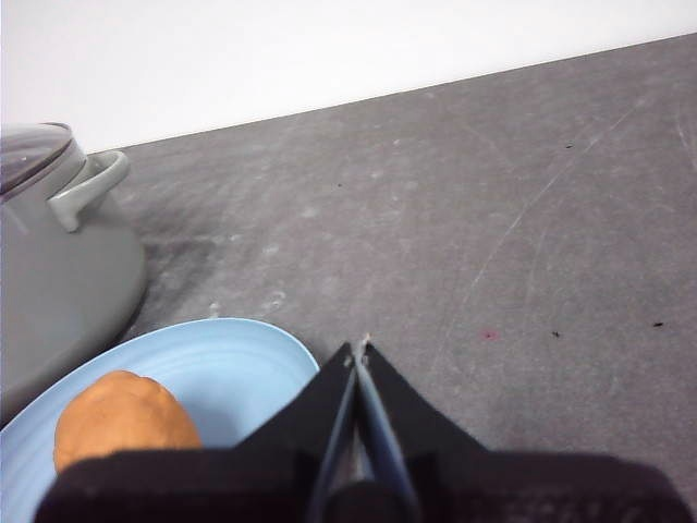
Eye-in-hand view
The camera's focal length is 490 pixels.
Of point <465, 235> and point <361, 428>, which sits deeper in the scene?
point <465, 235>
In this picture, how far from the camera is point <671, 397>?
23.2 centimetres
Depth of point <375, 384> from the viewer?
10.3 centimetres
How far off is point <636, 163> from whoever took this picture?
40.5 centimetres
